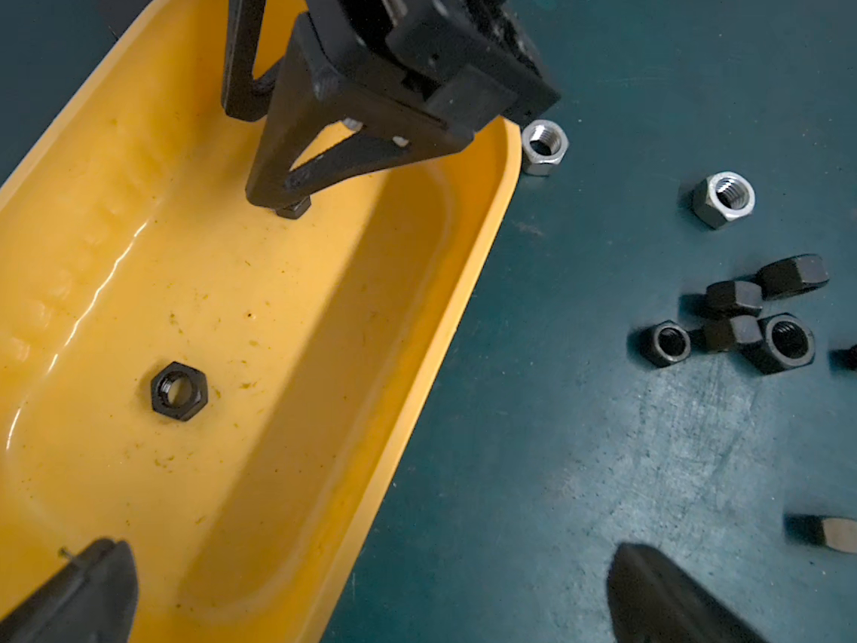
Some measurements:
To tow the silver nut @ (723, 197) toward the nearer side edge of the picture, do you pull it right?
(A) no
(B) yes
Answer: (B)
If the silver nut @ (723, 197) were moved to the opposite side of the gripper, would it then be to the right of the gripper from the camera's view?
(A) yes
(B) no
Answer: (B)
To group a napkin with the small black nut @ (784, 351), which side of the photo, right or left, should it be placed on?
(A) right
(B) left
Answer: (A)
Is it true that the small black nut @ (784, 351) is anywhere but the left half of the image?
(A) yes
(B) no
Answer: (A)
